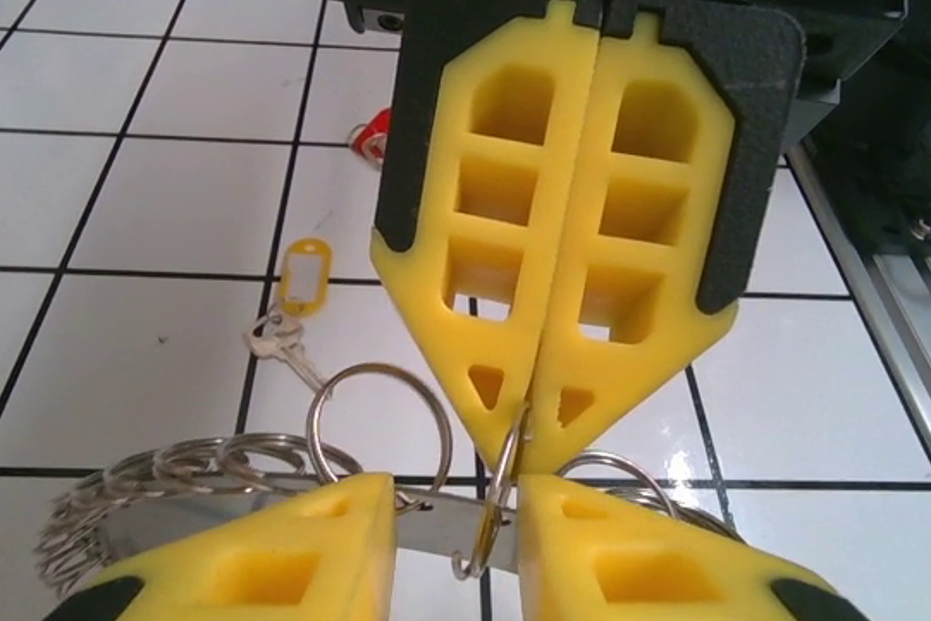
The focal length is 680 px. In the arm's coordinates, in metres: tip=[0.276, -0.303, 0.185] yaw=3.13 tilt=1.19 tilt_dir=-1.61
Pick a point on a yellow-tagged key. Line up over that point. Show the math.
Yellow-tagged key: pixel (303, 276)
Going straight down, the gripper lands: below the picture
Error right in the picture ≈ -0.063 m
Error up in the picture ≈ 0.179 m
Picture right, in the arm's axes = (cos(yaw), sin(yaw)) = (cos(3.13), sin(3.13)) = (-1.000, 0.012)
Picture up, in the arm's axes = (-sin(yaw), cos(yaw)) = (-0.012, -1.000)
Move = error right × picture right + error up × picture up = -0.063 × (-1.000, 0.012) + 0.179 × (-0.012, -1.000) = (0.061, -0.180) m
Target = tip + move = (0.276, -0.303) + (0.061, -0.180) = (0.337, -0.483) m
Distance to move = √(0.061² + (-0.180)²) = 0.190 m
Already lined up (within 0.02 m)? 0.190 ≥ 0.02, so no
